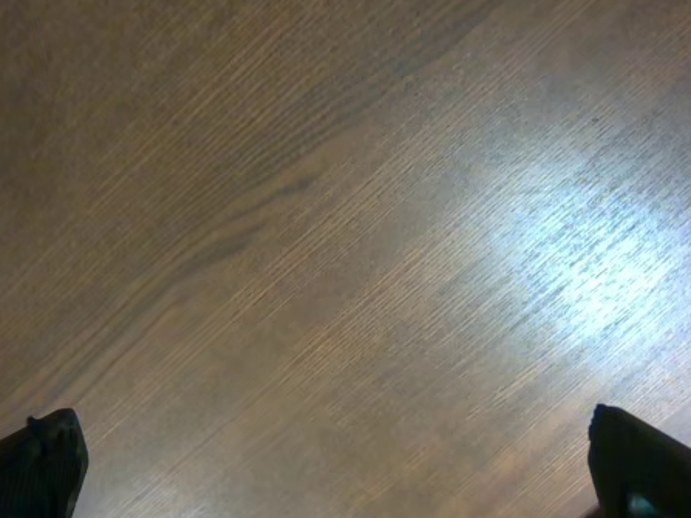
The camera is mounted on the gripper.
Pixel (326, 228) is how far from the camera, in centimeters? 28.1 centimeters
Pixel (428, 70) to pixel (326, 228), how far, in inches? 4.0 inches
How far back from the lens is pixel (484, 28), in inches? 10.5 inches
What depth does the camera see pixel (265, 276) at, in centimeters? 28.3 centimeters
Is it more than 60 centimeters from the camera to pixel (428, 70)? No
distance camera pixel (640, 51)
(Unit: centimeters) 28.2 centimeters
